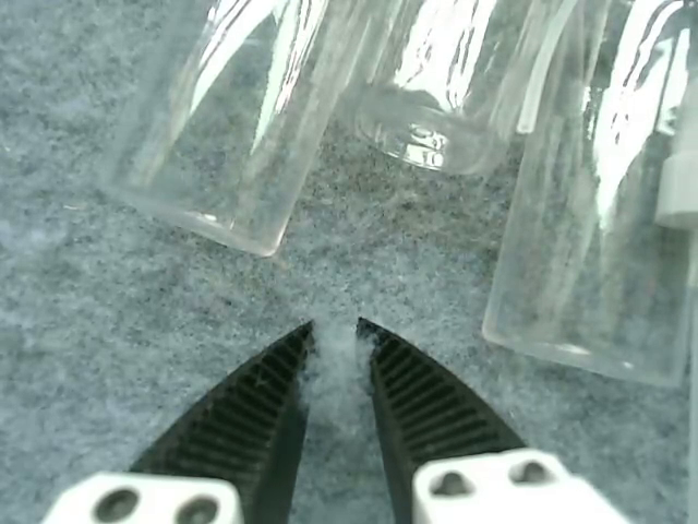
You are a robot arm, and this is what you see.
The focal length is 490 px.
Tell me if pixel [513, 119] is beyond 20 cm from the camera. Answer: no
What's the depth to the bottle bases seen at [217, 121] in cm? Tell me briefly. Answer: Maybe 13.7 cm.
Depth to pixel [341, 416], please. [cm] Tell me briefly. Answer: Estimated at 13.2 cm.
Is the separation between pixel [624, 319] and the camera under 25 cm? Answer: yes
